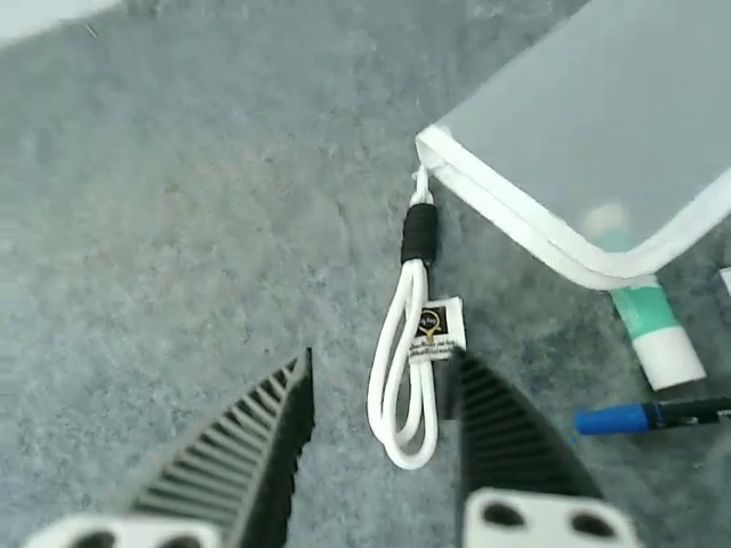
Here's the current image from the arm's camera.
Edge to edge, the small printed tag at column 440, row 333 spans 2.1 centimetres.
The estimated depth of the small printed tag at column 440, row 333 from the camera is 23.7 centimetres.
